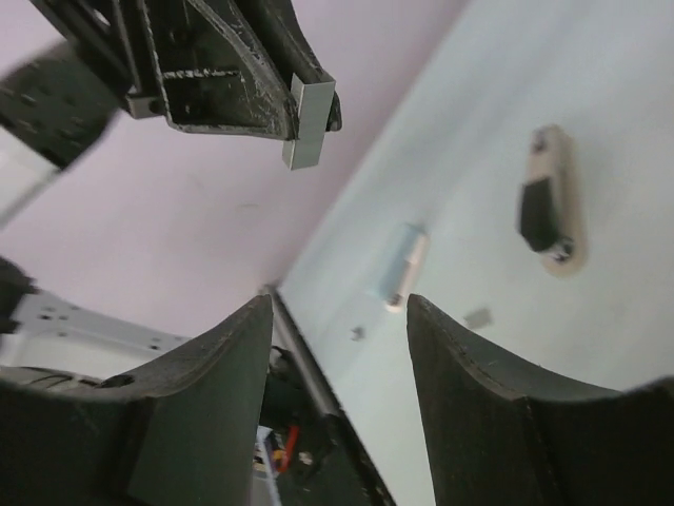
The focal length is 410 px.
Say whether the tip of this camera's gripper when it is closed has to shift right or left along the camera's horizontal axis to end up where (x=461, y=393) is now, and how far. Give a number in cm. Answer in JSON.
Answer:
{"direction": "right", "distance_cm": 2.4}

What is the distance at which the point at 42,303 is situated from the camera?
0.404 meters

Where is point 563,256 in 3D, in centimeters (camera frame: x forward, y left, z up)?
(35.0, -19.0, 0.0)

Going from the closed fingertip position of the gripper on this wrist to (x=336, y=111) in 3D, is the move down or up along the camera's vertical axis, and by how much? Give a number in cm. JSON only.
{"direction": "up", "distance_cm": 6.9}

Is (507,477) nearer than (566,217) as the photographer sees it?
Yes

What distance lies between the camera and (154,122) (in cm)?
63.8

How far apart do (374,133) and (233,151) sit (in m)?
0.268

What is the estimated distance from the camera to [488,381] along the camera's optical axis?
2.84 inches

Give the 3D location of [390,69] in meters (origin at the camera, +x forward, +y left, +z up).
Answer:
(0.757, -0.089, 0.345)

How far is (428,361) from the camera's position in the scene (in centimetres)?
11.0

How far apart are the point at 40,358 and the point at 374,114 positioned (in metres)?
0.634

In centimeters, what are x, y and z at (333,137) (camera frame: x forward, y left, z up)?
(76.0, 1.6, 21.9)

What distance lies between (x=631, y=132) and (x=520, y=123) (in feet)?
0.439

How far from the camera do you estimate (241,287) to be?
2.598 feet

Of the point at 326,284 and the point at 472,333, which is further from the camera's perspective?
the point at 326,284

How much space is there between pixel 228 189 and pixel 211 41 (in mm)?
572

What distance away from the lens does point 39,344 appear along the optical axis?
39.9 centimetres

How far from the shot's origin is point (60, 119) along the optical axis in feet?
0.849

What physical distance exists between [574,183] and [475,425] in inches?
15.28

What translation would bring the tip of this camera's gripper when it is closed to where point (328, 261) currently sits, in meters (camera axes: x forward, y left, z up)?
(0.543, 0.022, 0.007)

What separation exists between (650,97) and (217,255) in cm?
65.2

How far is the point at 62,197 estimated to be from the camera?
623 millimetres

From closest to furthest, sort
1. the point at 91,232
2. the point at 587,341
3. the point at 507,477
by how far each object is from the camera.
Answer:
the point at 507,477 < the point at 587,341 < the point at 91,232

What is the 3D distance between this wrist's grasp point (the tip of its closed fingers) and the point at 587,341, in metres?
0.259

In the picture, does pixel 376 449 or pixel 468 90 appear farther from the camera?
pixel 468 90

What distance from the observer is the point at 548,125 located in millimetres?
454

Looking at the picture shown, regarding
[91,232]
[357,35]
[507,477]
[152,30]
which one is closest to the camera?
[507,477]
